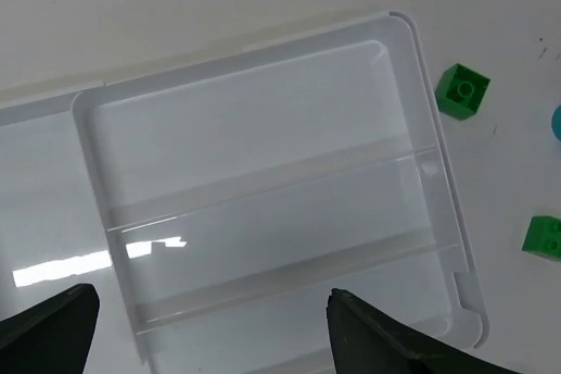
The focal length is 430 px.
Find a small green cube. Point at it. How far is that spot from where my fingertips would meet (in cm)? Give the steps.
Where the fingertips would meet: pixel (208, 296), depth ≈ 14.9 cm
Small green cube: pixel (549, 234), depth ≈ 35.7 cm
Ahead = object depth - fingertip depth = 35.7 - 14.9 = 20.8 cm
Right of the fingertips ≈ 28.0 cm
Down from the fingertips ≈ -2.9 cm
Total distance = √(ahead² + right² + down²) = √(20.8² + 28.0² + (-2.9)²) = 35.0 cm
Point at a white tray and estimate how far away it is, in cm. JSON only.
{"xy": [227, 189], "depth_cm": 35.1}
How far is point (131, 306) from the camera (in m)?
0.347
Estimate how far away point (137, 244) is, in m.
0.348
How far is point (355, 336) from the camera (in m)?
0.117
